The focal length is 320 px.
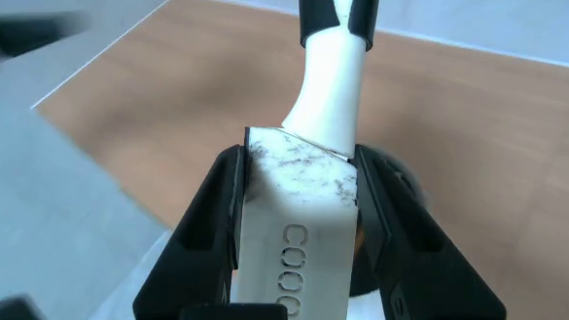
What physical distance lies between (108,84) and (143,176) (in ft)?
1.324

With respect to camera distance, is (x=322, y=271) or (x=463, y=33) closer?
(x=322, y=271)

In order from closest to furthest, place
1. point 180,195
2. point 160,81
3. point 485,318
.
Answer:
point 485,318
point 180,195
point 160,81

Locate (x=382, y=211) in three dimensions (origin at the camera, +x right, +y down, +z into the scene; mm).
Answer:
(29, 15, 93)

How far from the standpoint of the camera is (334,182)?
0.117 metres

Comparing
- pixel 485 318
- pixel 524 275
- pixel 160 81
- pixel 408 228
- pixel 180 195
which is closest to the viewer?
pixel 485 318

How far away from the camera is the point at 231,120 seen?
0.645m

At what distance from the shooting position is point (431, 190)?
1.513ft

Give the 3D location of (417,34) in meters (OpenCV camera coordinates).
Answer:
(0.271, -0.255, 0.652)

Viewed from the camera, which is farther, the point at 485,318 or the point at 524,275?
the point at 524,275

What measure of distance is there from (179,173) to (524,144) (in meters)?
0.565

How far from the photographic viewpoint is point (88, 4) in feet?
2.812

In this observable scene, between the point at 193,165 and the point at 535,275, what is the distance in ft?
1.747

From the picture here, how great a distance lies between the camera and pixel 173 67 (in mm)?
815

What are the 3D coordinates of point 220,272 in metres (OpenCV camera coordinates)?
(-0.015, 0.026, 0.073)

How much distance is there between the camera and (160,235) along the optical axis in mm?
1376

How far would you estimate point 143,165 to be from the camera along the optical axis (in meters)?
0.634

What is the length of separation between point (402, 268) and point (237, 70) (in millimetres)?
710

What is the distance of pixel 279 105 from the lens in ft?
2.080

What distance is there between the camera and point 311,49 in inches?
5.03

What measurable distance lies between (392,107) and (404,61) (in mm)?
122

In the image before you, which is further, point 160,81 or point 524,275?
point 160,81

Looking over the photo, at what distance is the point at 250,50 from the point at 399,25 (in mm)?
338
